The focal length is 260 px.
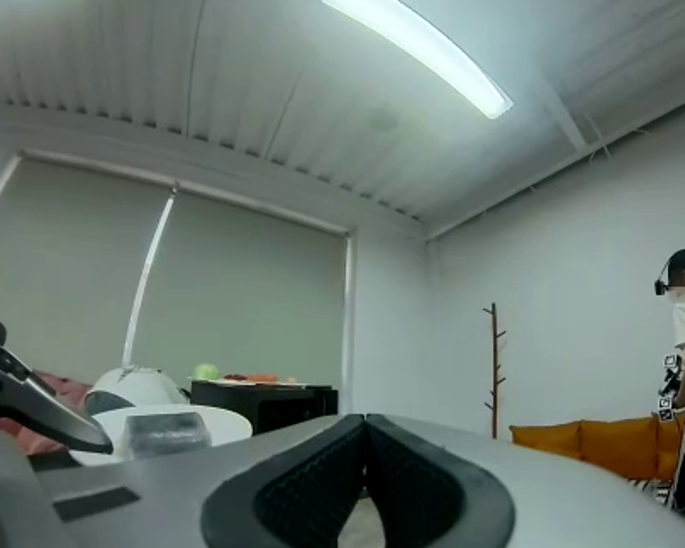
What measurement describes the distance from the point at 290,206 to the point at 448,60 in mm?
1743

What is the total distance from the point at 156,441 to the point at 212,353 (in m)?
1.941

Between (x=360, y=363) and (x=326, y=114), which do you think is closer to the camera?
(x=326, y=114)

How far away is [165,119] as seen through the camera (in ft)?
5.738

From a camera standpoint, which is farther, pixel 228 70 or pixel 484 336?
pixel 484 336

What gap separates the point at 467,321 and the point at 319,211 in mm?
1757

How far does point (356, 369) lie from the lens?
210.2 centimetres

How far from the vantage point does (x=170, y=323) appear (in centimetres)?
175.7

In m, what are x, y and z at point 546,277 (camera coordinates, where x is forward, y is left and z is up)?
(1.664, -1.582, -0.009)

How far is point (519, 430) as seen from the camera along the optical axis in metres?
1.389

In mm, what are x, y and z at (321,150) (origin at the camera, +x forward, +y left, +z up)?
(2090, 188, 1051)

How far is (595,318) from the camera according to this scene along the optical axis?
1.273 meters

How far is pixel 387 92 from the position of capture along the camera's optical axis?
60.64 inches

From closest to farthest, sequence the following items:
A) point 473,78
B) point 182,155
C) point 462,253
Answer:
point 473,78 → point 182,155 → point 462,253

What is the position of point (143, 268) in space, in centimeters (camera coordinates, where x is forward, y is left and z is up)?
(176.9, 155.9, 5.6)

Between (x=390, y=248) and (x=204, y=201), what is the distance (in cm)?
187.2

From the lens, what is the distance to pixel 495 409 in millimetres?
1675

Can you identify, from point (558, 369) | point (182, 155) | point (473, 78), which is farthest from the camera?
point (182, 155)

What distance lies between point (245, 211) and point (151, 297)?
1.086 meters

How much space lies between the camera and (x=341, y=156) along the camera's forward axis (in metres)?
2.146

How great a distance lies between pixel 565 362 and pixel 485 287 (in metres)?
0.947

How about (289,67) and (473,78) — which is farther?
(289,67)

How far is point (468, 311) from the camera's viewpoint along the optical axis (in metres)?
2.240
